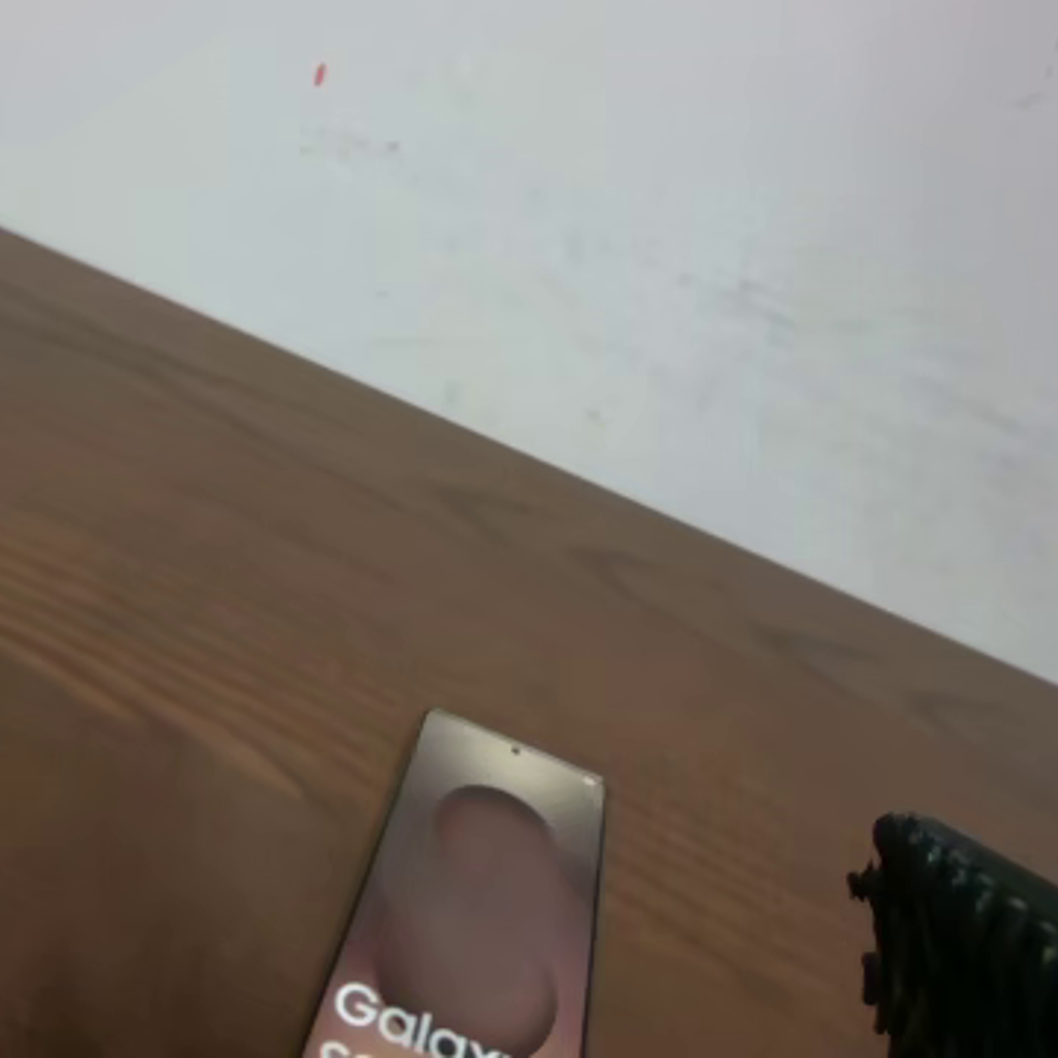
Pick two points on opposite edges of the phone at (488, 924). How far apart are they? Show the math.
True size ~ 7.5 cm
Edges: (366, 881), (590, 961)
Apparent size = sqrt((590 - 366)**2 + (961 - 881)**2) = 238 px
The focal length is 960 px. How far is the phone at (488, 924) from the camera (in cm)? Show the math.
Depth = focal length * true size / apparent size = 960 * 7.5 / 238 = 30.3 cm
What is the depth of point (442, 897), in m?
0.303
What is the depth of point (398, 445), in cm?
57.1
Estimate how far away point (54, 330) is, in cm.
53.8
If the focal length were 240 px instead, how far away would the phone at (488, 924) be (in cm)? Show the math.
Depth = focal length * true size / apparent size = 240 * 7.5 / 238 = 7.6 cm
